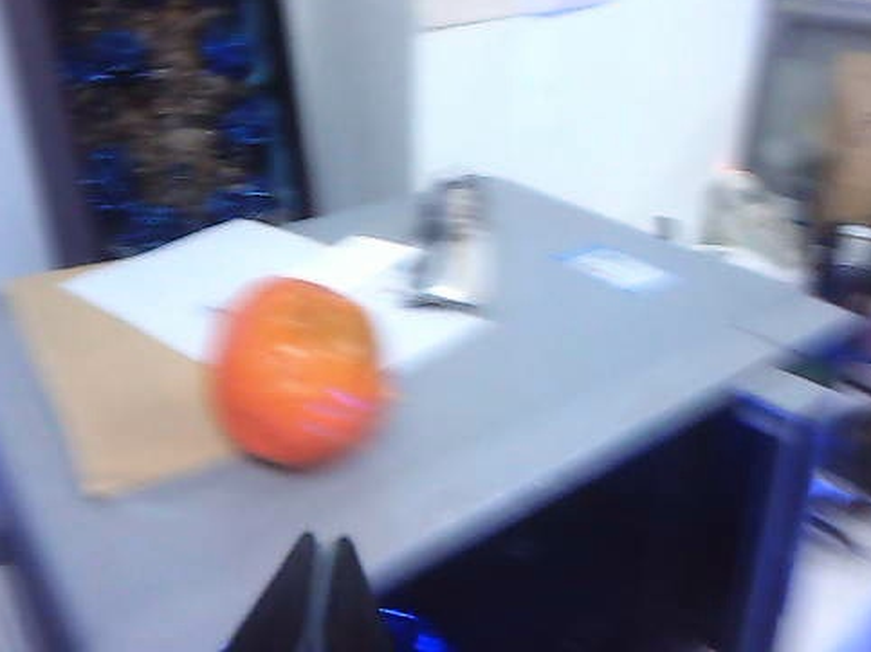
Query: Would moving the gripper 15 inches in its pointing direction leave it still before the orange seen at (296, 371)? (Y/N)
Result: N
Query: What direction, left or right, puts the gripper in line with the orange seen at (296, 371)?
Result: left
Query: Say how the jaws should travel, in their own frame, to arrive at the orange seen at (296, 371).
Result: left by 1.4 inches, then down by 4.9 inches, then forward by 7.1 inches
